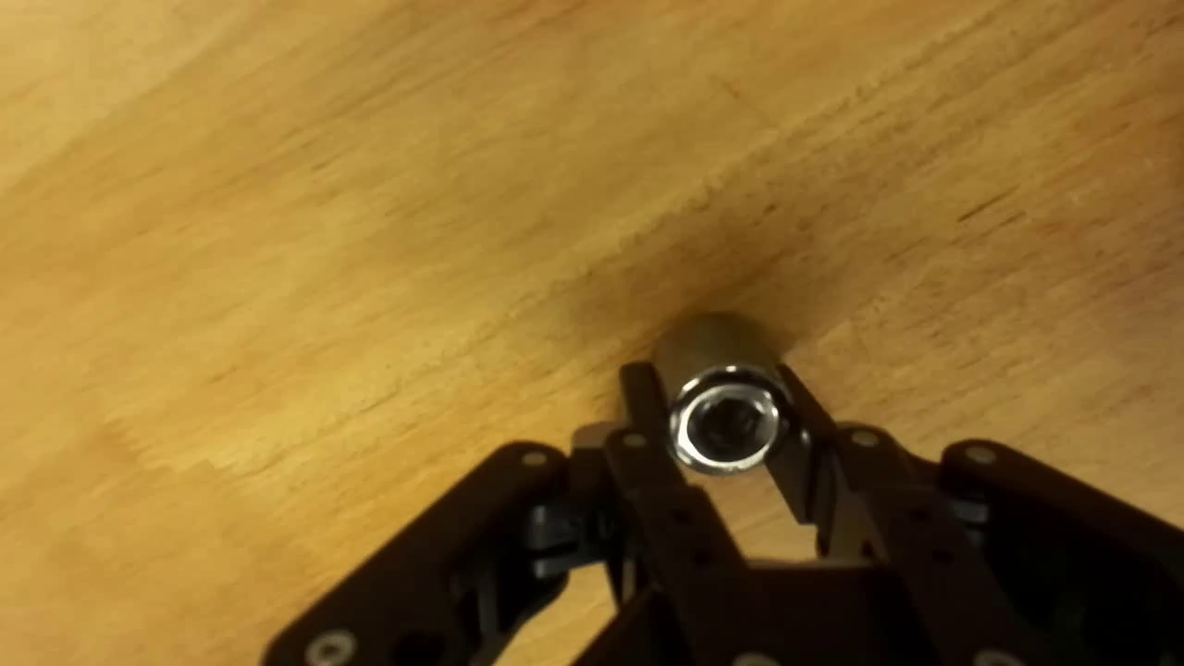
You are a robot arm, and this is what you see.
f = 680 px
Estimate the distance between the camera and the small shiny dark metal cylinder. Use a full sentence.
The z-distance from the camera to the small shiny dark metal cylinder is 6 inches.

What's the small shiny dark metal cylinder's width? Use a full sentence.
For the small shiny dark metal cylinder, the width is 1 inch.

